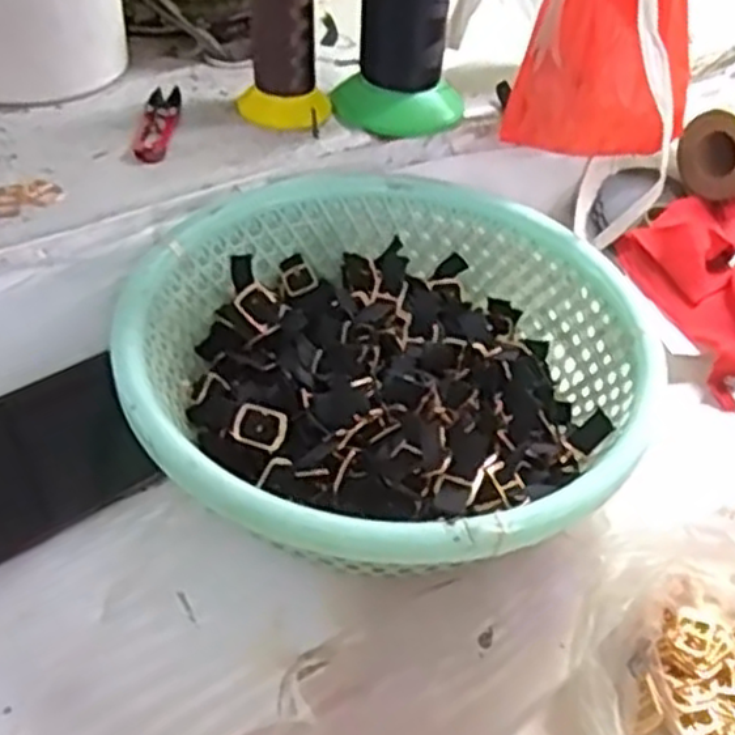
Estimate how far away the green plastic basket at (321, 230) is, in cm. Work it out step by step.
Edge pixels: (111, 372), (665, 372)
Real size ≈ 29.9 cm
Size in pixels = 665 − 111 = 554 px
Focal length ≈ 910 px
Distance = focal length × real size ÷ size in pixels = 910 × 29.9 ÷ 554 = 49.1 cm
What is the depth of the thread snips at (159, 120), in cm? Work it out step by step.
Edge pixels: (175, 85), (151, 163)
Real size ≈ 5.1 cm
Size in pixels = √((175 − 151)² + (163 − 85)²) = 82 px
Distance = focal length × real size ÷ size in pixels = 910 × 5.1 ÷ 82 = 56.6 cm
